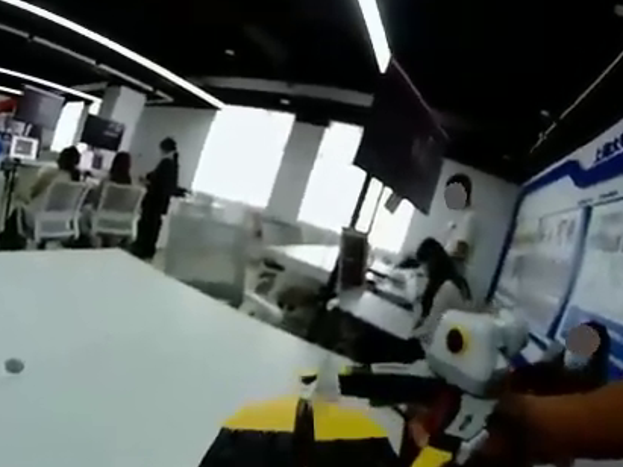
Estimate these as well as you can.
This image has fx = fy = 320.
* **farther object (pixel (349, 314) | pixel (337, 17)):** pixel (337, 17)
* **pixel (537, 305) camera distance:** 2.3 m
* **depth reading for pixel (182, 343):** 0.7 m
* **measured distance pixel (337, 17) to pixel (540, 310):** 3.3 m
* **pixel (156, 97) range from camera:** 5.8 m
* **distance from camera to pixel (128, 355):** 0.5 m
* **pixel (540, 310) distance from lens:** 2.2 m
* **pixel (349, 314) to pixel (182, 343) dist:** 0.5 m
